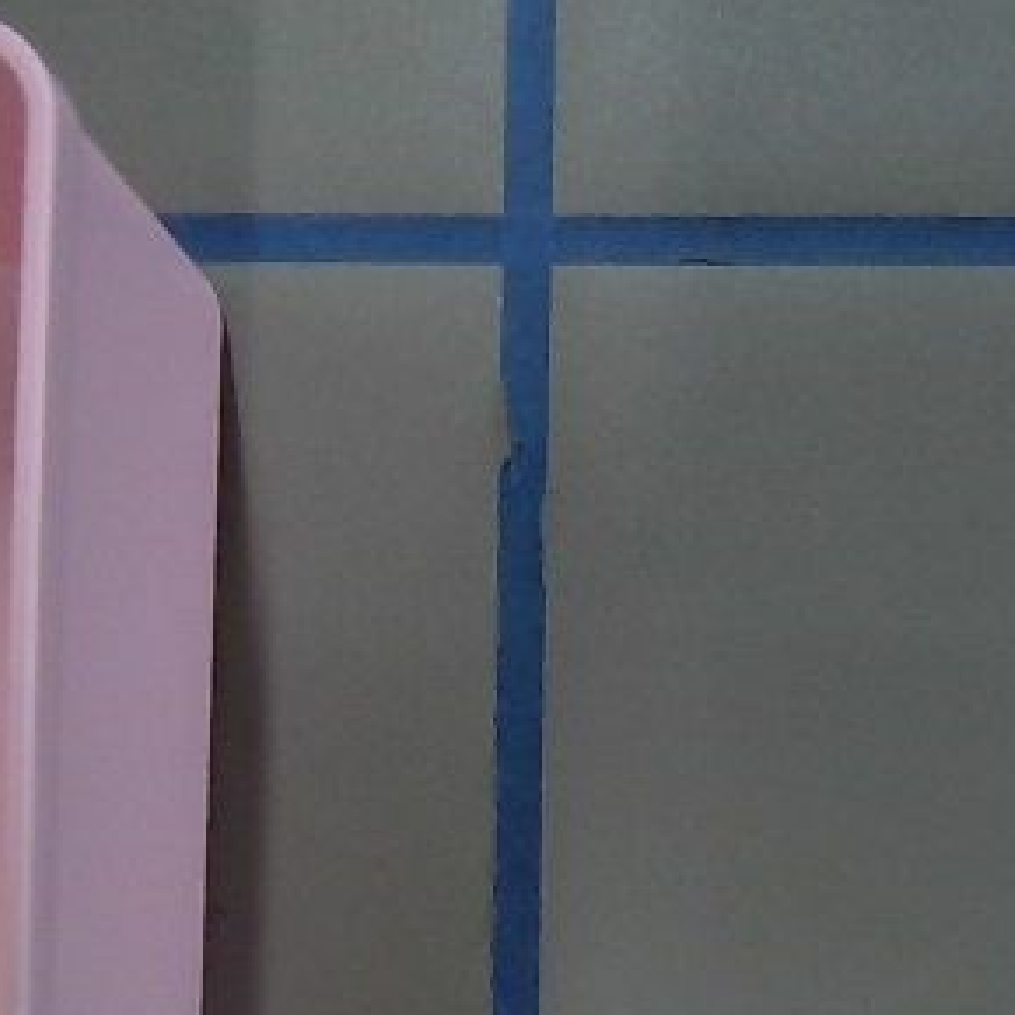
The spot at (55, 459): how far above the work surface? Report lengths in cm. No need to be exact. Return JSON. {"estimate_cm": 10}
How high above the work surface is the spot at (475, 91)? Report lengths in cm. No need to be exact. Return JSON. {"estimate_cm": 0}
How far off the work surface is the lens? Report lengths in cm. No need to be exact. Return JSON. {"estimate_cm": 34}
